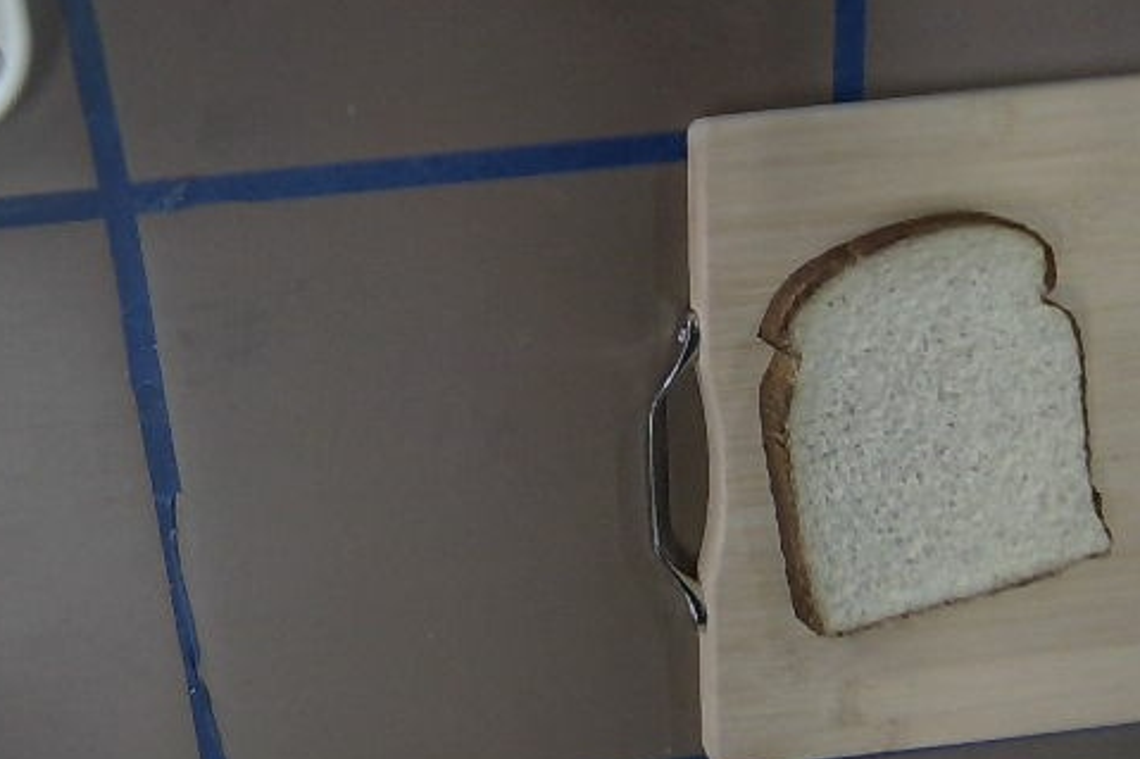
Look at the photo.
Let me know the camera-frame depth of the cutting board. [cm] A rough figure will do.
41cm from the camera.
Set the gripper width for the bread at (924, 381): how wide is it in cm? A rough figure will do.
That'd be about 11cm.
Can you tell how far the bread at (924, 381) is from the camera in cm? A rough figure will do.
About 37cm from the camera.
